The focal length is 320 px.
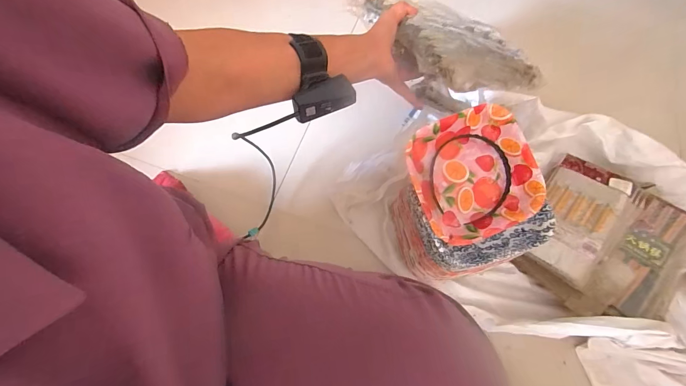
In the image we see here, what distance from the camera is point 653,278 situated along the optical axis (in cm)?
56.0

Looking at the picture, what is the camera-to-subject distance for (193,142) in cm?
69.2

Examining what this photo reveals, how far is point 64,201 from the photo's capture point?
14.0cm

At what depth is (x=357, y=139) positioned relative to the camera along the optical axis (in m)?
0.69

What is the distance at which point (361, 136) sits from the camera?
69.6cm

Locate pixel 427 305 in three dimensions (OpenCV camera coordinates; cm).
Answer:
(5.1, 6.8, 19.4)

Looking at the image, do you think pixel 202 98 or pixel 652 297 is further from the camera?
pixel 652 297

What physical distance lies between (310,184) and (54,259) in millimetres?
549

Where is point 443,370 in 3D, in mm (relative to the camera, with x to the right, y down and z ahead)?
(54, 96, 175)

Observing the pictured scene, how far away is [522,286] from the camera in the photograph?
1.985 feet

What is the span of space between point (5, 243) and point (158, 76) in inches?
5.45

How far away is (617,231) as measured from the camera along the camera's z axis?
0.58 m

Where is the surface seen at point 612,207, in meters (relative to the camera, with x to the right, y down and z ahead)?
(0.497, 0.026, 0.597)

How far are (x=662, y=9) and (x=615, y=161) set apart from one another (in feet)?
3.11

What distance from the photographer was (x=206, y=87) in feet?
0.97

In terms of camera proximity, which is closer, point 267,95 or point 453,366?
point 453,366

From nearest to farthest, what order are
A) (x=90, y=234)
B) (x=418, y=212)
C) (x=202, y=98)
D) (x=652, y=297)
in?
(x=90, y=234) < (x=202, y=98) < (x=418, y=212) < (x=652, y=297)

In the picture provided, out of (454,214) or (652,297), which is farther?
(652,297)

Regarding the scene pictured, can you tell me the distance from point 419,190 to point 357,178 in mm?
232

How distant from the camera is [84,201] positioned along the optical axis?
148mm

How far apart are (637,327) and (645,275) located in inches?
6.00

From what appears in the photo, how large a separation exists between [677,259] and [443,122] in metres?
0.51

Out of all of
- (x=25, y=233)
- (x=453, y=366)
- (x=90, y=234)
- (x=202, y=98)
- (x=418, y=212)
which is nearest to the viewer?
(x=25, y=233)
